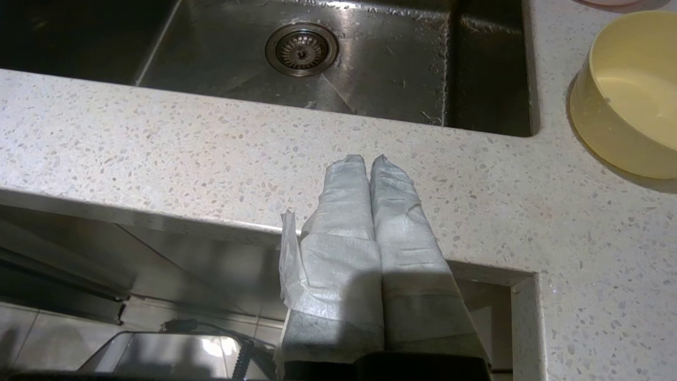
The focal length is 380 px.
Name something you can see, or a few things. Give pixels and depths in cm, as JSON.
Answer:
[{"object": "yellow-green bowl", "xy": [637, 92], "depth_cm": 28.5}, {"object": "sink", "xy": [363, 70], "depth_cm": 59.0}]

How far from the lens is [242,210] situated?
247mm

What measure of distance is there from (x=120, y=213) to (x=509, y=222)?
0.263m

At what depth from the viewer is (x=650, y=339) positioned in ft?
0.685

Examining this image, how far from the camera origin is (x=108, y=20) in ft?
1.665

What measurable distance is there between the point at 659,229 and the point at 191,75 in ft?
1.939

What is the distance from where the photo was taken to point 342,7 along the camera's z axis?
63.8cm

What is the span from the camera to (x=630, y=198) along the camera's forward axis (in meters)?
0.243

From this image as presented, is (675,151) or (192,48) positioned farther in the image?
(192,48)

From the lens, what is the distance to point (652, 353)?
0.206 metres

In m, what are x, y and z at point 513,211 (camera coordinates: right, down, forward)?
(0.112, 0.013, 0.243)

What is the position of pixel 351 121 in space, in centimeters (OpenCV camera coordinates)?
(1.0, -5.1, 27.7)

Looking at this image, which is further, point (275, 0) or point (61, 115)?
point (275, 0)

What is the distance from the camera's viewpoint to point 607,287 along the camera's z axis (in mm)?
220

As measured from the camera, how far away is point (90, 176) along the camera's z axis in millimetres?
260

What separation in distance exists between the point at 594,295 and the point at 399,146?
14.9 cm

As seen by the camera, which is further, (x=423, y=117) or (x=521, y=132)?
(x=423, y=117)

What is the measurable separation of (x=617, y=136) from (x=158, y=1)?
650mm
